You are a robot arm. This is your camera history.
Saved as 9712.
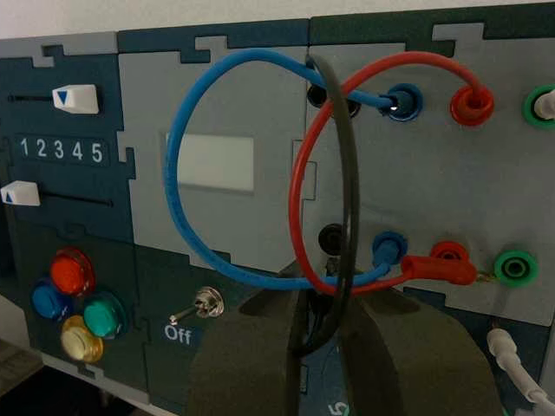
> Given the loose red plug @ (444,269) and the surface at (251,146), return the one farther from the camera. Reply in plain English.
I think the surface at (251,146).
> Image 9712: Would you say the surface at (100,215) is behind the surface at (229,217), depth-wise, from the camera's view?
yes
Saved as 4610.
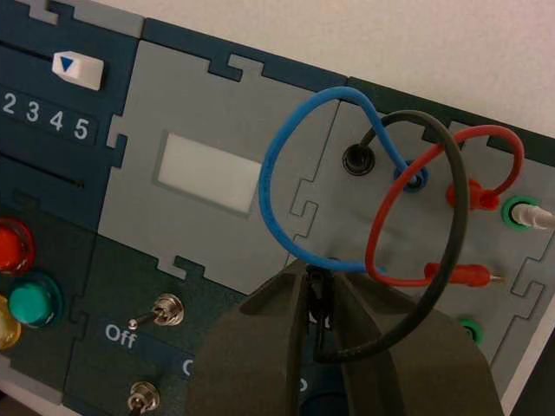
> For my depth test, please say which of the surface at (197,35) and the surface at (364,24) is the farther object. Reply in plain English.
The surface at (364,24) is further away.
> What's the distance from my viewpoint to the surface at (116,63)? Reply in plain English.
Its depth is about 7.0 inches.
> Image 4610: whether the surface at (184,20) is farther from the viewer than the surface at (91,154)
yes
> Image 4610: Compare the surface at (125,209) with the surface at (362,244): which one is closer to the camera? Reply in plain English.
I'd say the surface at (362,244).
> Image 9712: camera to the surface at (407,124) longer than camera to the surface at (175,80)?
no
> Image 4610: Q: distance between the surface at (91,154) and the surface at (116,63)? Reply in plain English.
About 1.8 inches.
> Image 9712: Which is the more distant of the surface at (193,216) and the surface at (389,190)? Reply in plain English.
Looks like the surface at (193,216).
